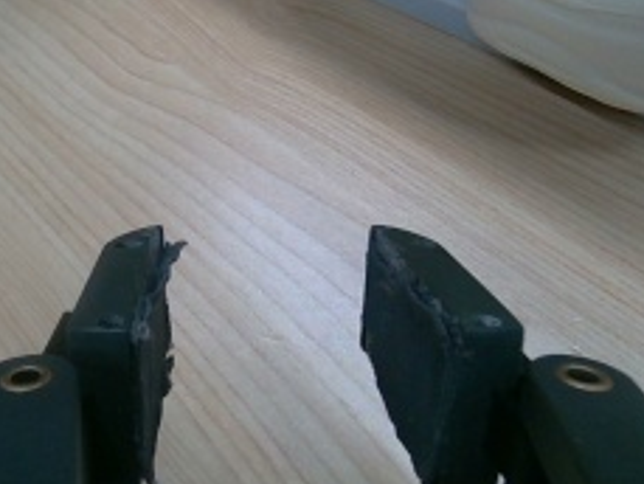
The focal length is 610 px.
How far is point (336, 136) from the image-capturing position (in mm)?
205

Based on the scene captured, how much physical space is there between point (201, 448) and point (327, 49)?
5.68 inches

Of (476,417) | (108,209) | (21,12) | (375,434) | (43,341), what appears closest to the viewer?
(476,417)

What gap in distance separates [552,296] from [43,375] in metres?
0.139

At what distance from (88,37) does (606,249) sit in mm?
205

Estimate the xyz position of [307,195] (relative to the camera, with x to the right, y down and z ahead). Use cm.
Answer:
(-0.5, -1.5, 19.5)

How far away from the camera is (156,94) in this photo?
22.4 centimetres

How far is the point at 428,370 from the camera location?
82mm

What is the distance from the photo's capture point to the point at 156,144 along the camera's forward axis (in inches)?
8.37

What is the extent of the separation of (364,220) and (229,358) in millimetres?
57

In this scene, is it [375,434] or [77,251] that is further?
[77,251]

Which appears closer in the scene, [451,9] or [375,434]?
[375,434]

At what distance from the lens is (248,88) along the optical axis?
22.0 centimetres

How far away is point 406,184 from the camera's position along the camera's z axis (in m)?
0.193

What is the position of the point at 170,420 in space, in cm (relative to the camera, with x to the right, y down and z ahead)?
(-4.2, 5.0, 16.5)

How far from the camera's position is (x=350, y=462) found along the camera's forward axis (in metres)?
0.156

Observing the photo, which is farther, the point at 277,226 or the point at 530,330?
the point at 277,226

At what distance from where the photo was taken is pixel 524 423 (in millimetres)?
75

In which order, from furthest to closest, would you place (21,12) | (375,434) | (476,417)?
(21,12) → (375,434) → (476,417)

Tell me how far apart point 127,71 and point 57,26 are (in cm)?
5.1

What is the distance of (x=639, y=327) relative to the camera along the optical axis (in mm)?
165

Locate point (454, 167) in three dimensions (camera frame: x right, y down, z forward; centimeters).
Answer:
(3.9, -2.2, 19.4)

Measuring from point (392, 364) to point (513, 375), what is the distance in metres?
0.021
